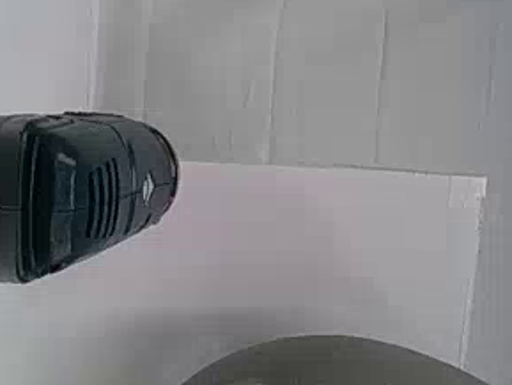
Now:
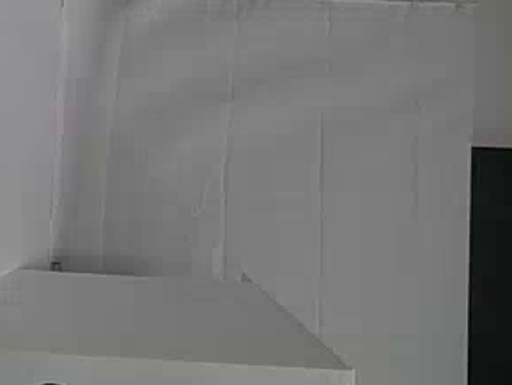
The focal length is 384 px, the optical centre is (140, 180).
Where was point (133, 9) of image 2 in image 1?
out of view
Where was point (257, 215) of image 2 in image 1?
[308, 117]
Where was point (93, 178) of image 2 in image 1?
[131, 77]
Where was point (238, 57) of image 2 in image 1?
out of view
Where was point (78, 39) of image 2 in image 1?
out of view
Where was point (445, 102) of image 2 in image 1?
out of view
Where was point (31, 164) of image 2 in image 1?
[70, 41]
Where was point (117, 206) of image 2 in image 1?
[157, 107]
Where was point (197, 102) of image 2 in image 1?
out of view
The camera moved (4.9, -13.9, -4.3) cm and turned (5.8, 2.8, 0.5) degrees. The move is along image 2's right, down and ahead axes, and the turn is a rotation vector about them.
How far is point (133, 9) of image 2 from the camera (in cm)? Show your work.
Same point in image 1: out of view, so can't triangulate
Depth by eye ≈ 94.5 cm
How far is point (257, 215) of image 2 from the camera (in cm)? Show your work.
Same point in image 1: (308, 117)
Lens distortion: small
Without the rotation = (308, 117) rotated by (-5.8, -2.8, -0.5) degrees = (284, 156)
Disparity in y = 156 - 215 = -59 px
Pixels from centre = 156 - 180 = -24 px
Depth = (focal length × move down - pixels from centre × move ahead) / disparity = (384 × (-13.9) - (-24) × (-4.3)) / (-59) = (-5337.6 - 103.2) / (-59) = -5440.8 / (-59) = 92.2 cm
